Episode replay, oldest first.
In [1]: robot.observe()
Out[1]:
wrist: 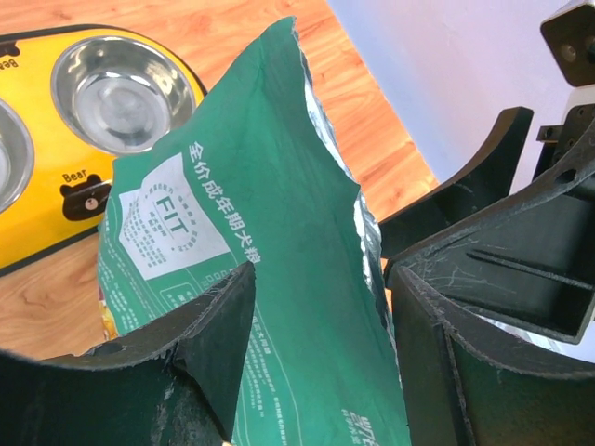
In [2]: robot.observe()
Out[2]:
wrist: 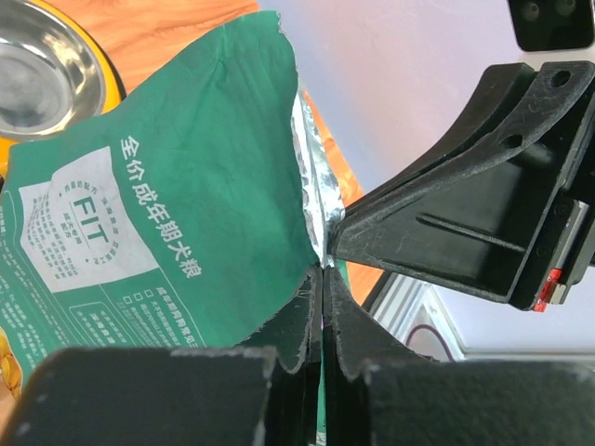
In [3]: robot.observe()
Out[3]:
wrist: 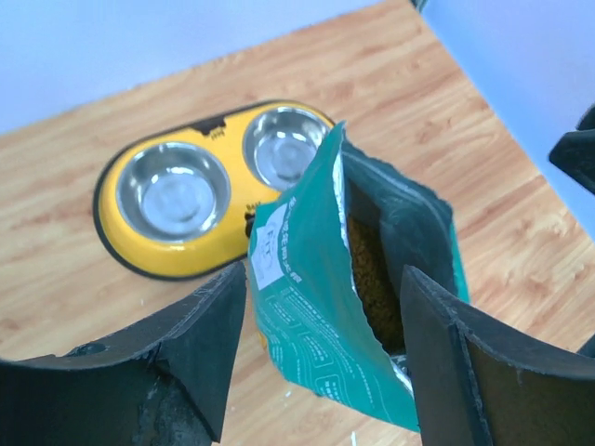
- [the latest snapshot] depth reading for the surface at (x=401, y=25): 756 mm
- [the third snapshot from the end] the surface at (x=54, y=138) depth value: 390 mm
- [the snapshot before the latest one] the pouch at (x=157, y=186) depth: 162 mm
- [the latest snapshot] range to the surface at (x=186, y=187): 566 mm
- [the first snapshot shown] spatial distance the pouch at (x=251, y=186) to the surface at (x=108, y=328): 175 mm
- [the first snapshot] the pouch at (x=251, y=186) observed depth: 177 mm
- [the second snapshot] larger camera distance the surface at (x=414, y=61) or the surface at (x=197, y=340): the surface at (x=414, y=61)
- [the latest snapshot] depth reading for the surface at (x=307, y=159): 618 mm
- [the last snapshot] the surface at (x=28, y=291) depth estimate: 505 mm
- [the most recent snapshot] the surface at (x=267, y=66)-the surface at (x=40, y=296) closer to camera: the surface at (x=40, y=296)
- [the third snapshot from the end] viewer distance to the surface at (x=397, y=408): 160 mm
